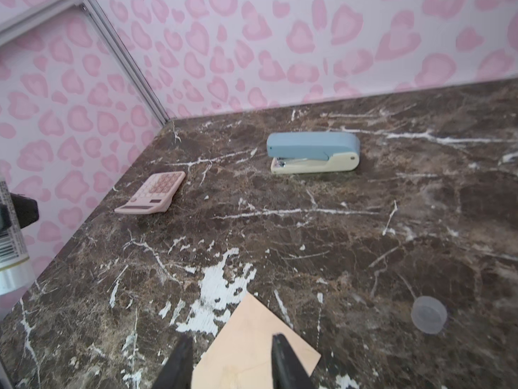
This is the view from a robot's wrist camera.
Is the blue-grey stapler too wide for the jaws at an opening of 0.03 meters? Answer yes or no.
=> Yes
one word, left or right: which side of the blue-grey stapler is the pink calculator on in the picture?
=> Left
